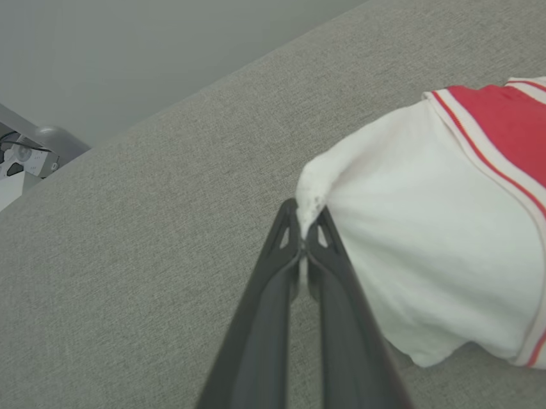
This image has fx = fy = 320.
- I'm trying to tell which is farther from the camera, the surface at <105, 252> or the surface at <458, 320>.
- the surface at <105, 252>
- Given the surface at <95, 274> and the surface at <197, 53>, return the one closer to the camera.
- the surface at <95, 274>
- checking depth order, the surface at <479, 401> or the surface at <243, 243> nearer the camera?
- the surface at <479, 401>
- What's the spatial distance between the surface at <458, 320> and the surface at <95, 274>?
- about 23.1 centimetres
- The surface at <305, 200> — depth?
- about 9.6 centimetres
